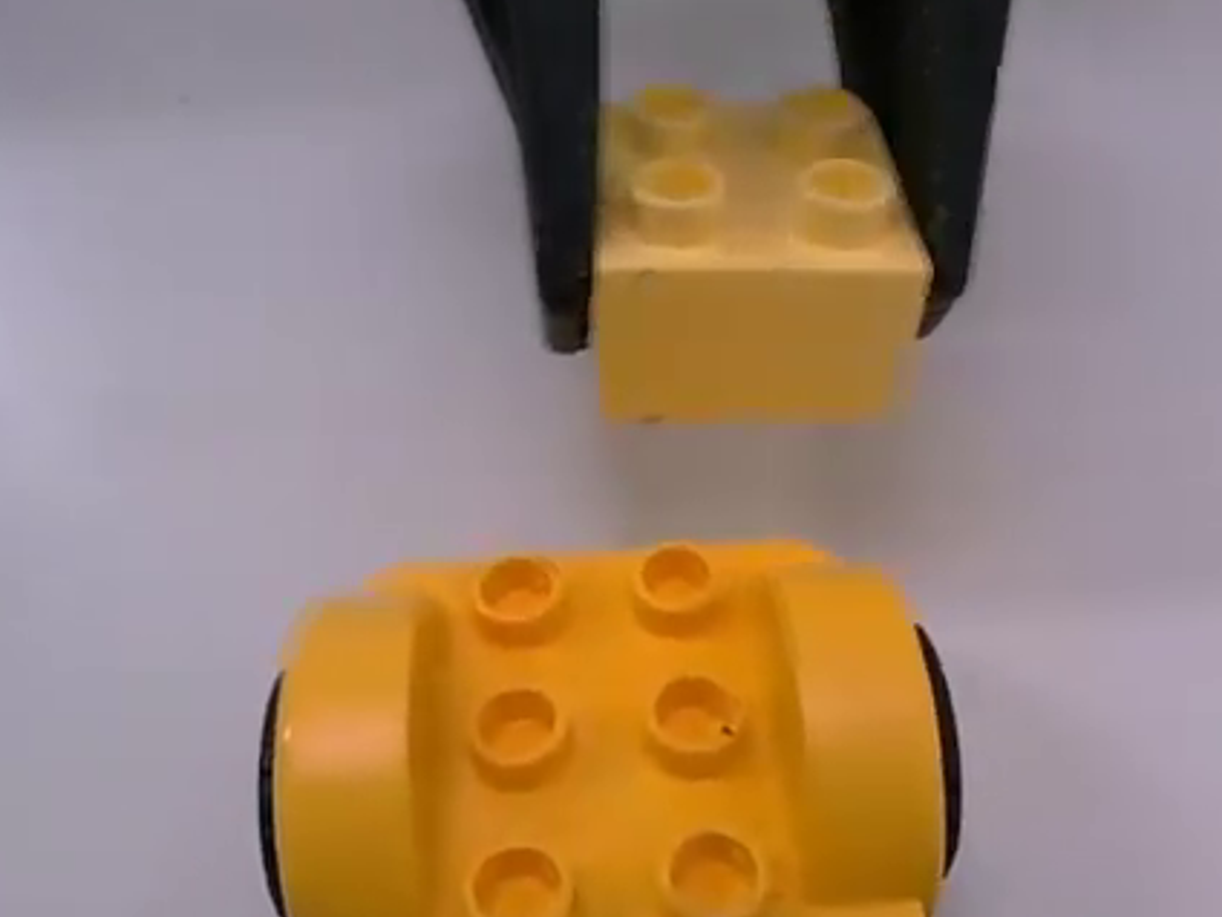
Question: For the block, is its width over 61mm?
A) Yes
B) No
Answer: B) No

